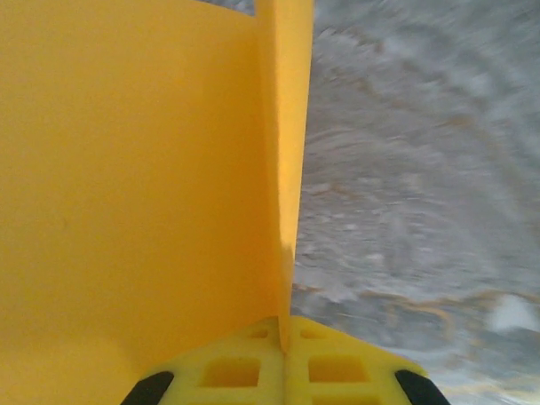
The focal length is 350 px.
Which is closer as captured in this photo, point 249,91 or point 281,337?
point 281,337

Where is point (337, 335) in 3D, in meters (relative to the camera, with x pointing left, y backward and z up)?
(-0.015, -0.077, -0.030)

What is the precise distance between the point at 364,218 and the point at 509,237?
6.4cm

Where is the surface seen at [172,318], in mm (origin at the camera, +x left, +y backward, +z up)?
(45, -161, -54)

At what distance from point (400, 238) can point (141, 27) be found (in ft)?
0.516

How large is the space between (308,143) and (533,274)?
0.117 metres

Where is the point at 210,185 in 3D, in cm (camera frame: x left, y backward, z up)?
(2.8, -16.5, 0.8)

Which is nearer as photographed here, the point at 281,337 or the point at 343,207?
the point at 281,337

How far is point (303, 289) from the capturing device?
0.170 m

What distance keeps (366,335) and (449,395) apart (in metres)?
0.047

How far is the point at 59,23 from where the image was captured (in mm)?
165

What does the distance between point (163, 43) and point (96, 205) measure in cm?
8.3

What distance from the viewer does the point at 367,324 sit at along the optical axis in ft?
0.541

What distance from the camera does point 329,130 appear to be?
0.167 meters

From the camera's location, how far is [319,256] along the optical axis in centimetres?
16.9

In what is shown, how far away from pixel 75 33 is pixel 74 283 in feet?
0.384

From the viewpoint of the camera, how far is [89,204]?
163 millimetres

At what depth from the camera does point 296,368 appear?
0.209ft

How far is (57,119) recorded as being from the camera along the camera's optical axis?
0.164m

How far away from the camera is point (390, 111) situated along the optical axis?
0.529 feet

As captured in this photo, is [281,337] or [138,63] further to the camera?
[138,63]
